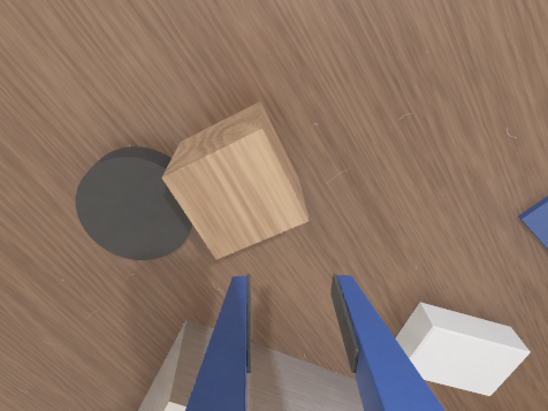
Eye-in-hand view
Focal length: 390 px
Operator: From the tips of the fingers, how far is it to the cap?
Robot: 11.0 cm.
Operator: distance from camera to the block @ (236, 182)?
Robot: The block @ (236, 182) sits about 15.0 cm away.
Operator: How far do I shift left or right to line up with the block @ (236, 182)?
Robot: 1.6 cm left, roughly.
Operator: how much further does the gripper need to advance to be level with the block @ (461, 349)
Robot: 7.4 cm ahead.
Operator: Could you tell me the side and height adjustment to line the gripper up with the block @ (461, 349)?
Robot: Move 10.8 cm right and 10.7 cm down to align with the block @ (461, 349).
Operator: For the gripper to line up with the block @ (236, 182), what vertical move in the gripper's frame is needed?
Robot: Estimate: 0.4 cm up.
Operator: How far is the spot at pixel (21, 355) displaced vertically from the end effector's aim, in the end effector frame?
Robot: 14.5 cm down relative to the gripper axis.
